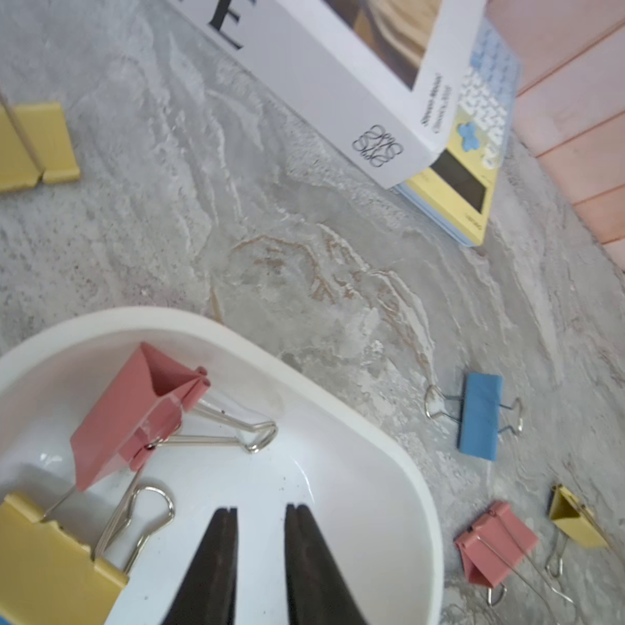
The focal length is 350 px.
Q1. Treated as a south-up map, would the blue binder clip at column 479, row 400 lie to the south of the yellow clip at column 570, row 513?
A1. yes

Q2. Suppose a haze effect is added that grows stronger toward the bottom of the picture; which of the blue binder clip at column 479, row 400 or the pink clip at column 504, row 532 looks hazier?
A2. the pink clip

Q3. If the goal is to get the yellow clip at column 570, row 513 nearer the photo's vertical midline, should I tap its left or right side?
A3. right

